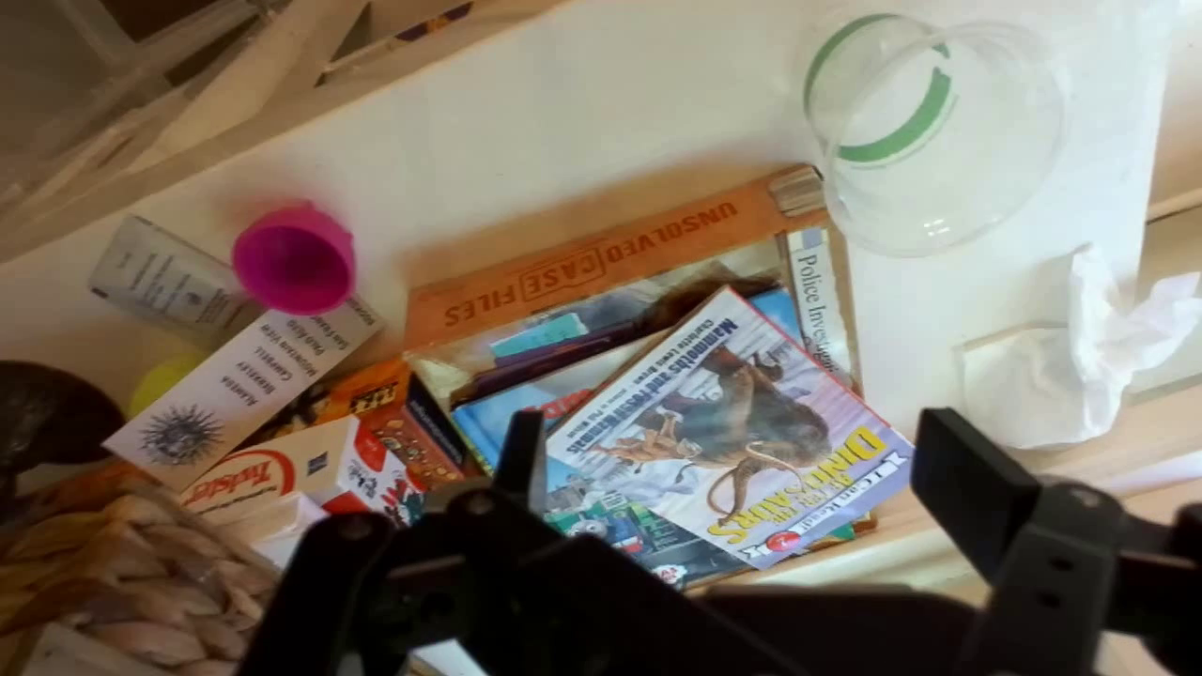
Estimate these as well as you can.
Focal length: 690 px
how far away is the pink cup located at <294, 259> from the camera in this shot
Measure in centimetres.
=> 38.4 cm
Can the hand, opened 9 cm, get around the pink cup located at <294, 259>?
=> yes
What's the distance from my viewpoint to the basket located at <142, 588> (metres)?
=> 0.301 m
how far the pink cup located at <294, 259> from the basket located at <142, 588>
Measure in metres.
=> 0.177 m
